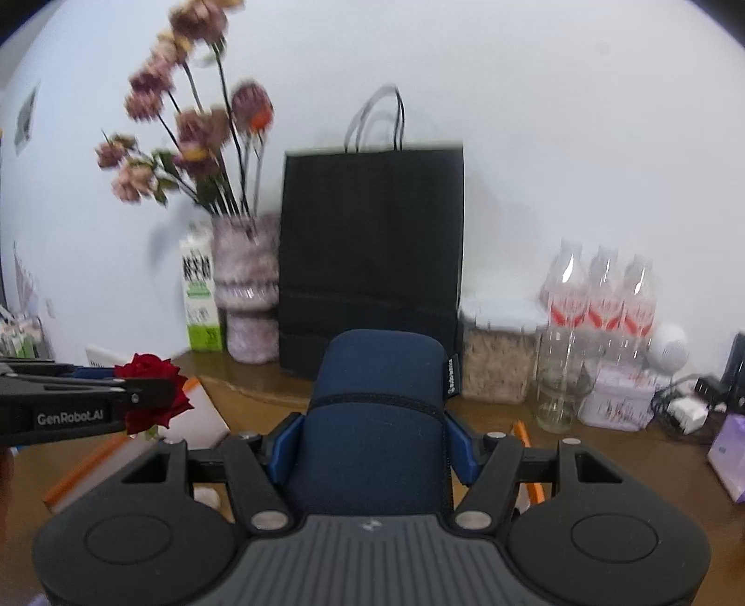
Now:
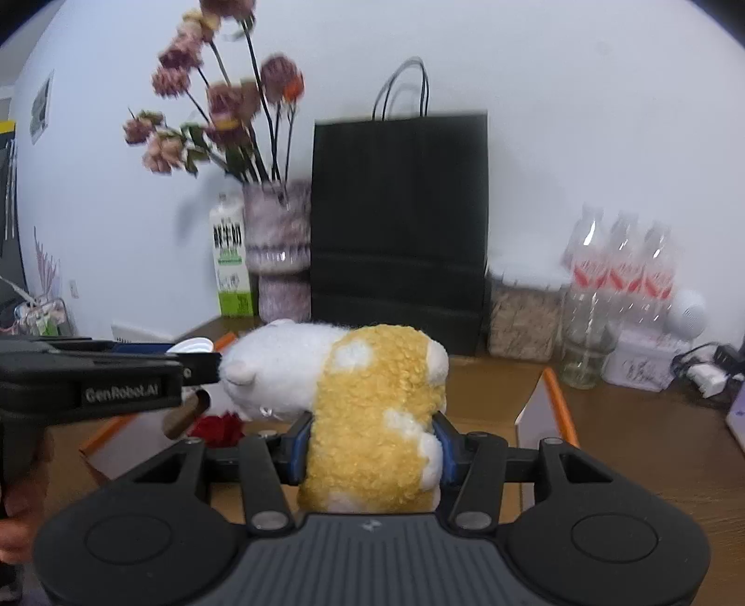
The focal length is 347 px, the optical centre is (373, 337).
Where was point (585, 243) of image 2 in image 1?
[563, 280]
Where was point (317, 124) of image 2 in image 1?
[288, 155]
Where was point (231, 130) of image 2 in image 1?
[199, 161]
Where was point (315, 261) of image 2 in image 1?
[283, 299]
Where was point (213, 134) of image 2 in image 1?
[182, 163]
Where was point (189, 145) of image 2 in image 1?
[159, 172]
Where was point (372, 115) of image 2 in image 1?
[345, 146]
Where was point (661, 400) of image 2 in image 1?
[640, 439]
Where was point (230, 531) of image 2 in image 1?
on the gripper
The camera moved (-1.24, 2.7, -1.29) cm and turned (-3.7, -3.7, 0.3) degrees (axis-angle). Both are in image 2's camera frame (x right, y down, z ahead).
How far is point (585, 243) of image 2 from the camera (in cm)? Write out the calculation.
In image 1: (563, 280)
Lens distortion: too large to triangulate
Depth by eye ≈ 41.7 cm
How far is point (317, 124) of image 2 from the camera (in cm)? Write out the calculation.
In image 1: (288, 155)
Lens distortion: too large to triangulate
Depth by eye ≈ 42.9 cm
